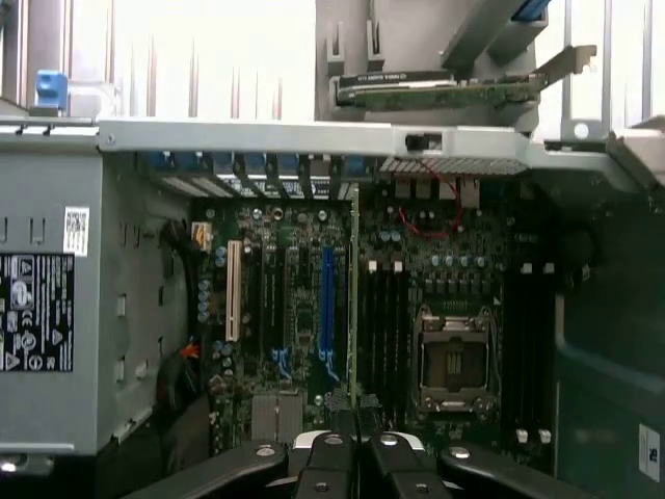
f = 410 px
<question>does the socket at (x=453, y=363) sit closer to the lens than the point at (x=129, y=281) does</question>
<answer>Nope.</answer>
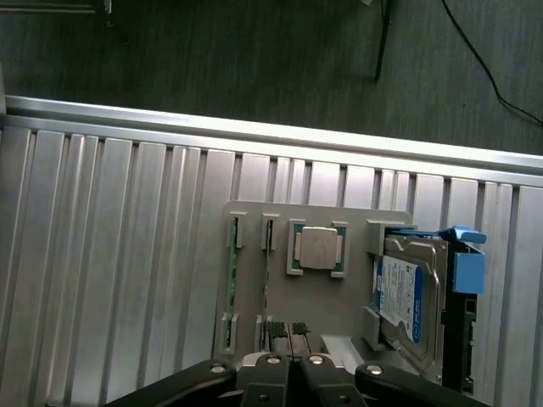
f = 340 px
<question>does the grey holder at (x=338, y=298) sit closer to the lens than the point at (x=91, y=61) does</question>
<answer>Yep.</answer>
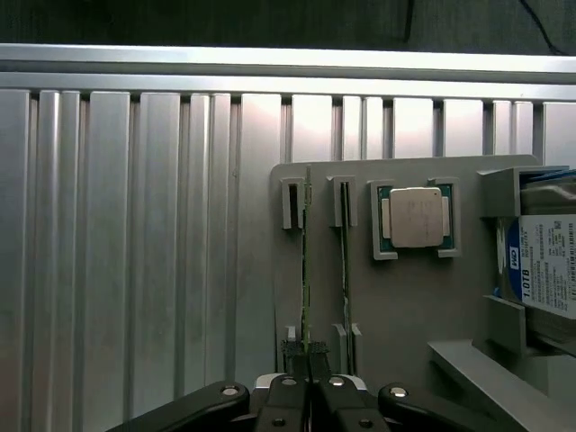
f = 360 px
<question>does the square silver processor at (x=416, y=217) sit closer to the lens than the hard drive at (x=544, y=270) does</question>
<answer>Nope.</answer>
